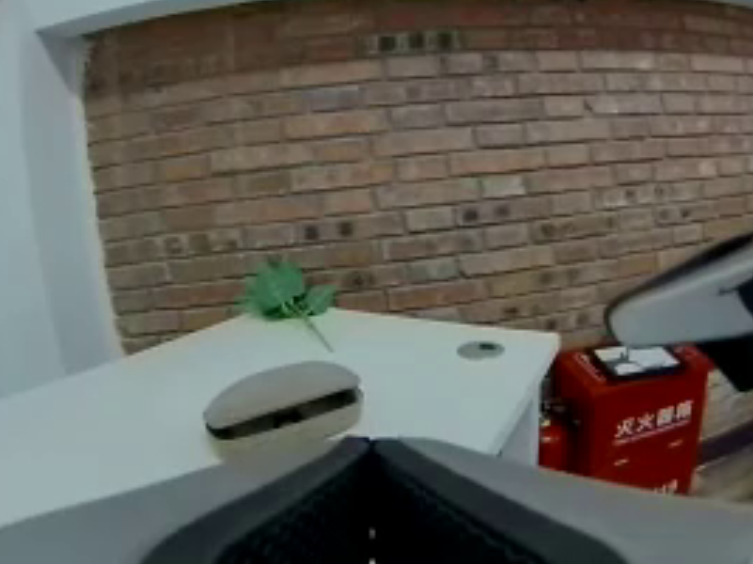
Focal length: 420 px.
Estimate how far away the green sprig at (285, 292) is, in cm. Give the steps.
Actual size ≈ 17.6 cm
Endpoints: (245, 282), (333, 304)
Size in the image = √((333 - 245)² + (304 - 282)²) = 91 px
Depth = focal length × actual size / size in the image = 420 × 17.6 / 91 = 81.2 cm
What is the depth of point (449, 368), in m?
0.544
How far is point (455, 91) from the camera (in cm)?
94.7
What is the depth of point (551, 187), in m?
0.981
